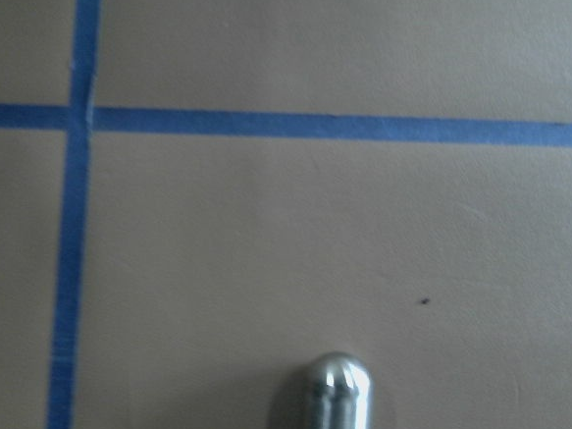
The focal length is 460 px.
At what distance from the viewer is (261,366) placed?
17.0cm

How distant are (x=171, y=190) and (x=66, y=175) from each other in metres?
0.040

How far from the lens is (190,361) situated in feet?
0.557

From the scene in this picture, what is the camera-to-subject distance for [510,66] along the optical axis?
17.9 cm

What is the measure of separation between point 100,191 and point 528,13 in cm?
18.1

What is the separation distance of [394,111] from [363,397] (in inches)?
4.17

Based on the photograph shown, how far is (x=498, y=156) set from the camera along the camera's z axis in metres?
0.177

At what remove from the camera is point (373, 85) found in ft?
0.584

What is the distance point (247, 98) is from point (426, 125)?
7.0 centimetres

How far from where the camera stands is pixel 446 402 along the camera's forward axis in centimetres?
17.0

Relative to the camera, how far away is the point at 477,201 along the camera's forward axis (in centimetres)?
17.6

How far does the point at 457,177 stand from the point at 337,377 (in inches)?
3.46

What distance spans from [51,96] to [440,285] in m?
0.165

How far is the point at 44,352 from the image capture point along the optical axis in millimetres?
169

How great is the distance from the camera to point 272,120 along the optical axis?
0.177 metres

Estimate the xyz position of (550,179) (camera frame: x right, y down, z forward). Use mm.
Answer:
(103, -14, 176)

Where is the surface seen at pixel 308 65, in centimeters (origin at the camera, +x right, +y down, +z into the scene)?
(0.9, -5.8, 17.8)

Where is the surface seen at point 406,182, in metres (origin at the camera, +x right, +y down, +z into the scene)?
(0.046, -0.012, 0.176)
